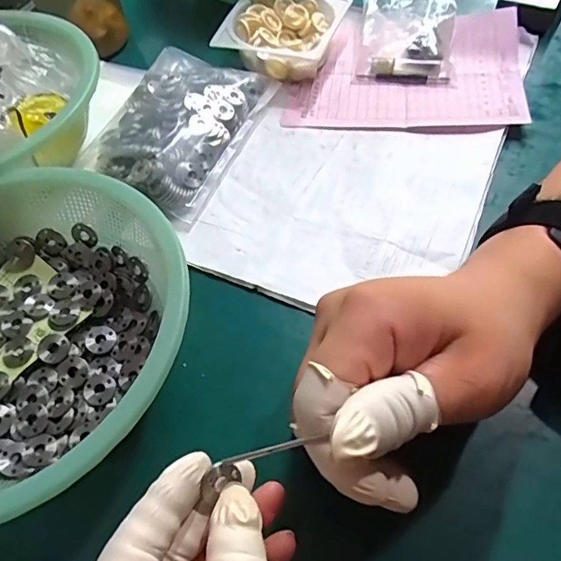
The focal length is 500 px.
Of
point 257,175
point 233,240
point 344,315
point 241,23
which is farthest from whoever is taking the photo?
point 241,23

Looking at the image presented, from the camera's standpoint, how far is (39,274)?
30.3cm

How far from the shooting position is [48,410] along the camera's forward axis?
0.264 meters

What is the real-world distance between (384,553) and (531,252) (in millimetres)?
153

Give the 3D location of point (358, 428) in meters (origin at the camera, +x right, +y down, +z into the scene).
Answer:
(0.026, 0.049, 0.164)

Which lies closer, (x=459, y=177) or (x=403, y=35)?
(x=459, y=177)

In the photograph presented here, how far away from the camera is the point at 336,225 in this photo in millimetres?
323

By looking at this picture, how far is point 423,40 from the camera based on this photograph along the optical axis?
1.288 ft

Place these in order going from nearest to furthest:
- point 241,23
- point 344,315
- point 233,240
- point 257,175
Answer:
point 344,315
point 233,240
point 257,175
point 241,23

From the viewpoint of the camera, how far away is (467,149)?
1.156 feet

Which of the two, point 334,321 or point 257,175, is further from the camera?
point 257,175

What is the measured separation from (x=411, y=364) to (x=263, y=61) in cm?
29.7

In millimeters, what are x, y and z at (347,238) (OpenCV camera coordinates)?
(43, -27, 318)

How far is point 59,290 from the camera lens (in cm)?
29.7

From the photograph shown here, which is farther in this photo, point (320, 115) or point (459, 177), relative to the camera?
point (320, 115)

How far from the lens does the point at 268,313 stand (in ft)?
0.976

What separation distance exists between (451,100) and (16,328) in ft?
1.112

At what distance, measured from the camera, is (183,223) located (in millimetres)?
333

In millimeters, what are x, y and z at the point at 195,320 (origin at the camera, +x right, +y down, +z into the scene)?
(-51, 24, 299)

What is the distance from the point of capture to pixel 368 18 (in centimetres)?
42.3

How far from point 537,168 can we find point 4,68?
370 mm

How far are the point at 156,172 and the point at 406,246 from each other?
0.568 ft

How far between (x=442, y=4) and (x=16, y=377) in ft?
1.384
